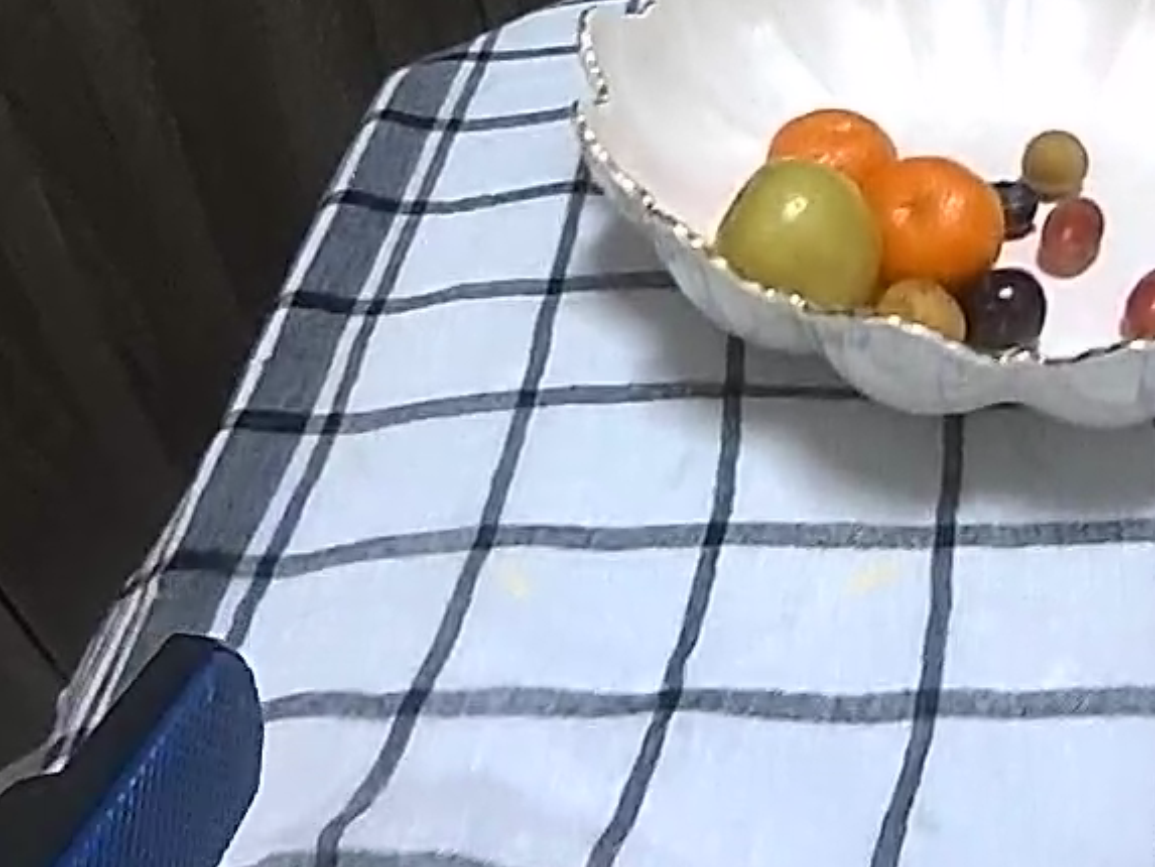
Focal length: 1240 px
1. If this image were split down the middle into two tiles, which tile would lack the green apple, left or right?
left
2. Would rotating the camera to the right push the blue-checked cloth at [785, 738] further from the centre of view?
no
